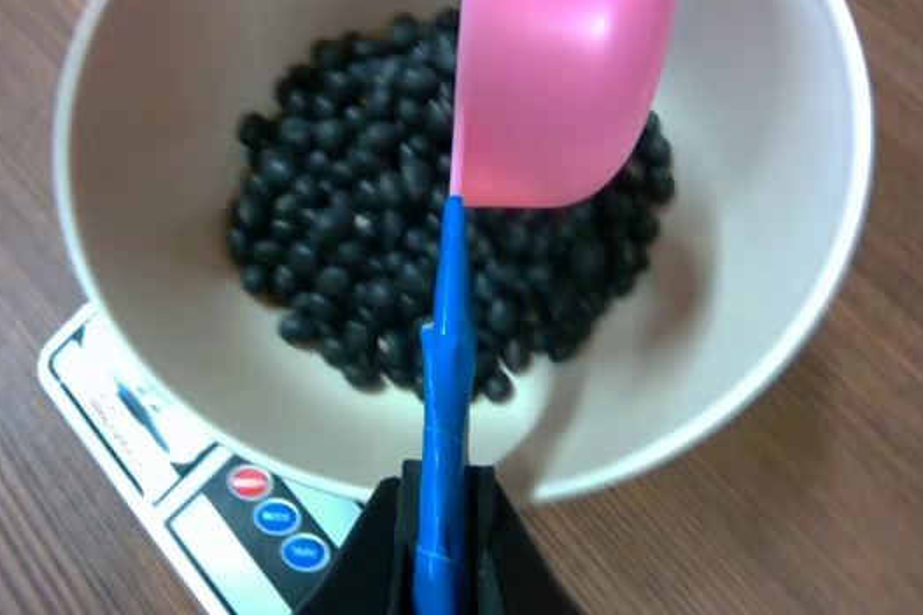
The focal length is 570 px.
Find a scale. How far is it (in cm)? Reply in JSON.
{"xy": [249, 530], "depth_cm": 18.1}
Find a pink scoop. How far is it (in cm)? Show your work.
Location: (561, 42)
Opposite edges: (456, 95), (652, 95)
Apparent size = 652 − 456 = 196 px
Physical size ≈ 3.2 cm
Depth = focal length × physical size / apparent size = 570 × 3.2 / 196 = 9.3 cm
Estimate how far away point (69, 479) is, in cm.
20.7
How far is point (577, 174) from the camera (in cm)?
10.0
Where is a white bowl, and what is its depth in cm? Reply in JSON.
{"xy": [183, 51], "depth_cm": 15.2}
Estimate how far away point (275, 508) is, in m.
0.180
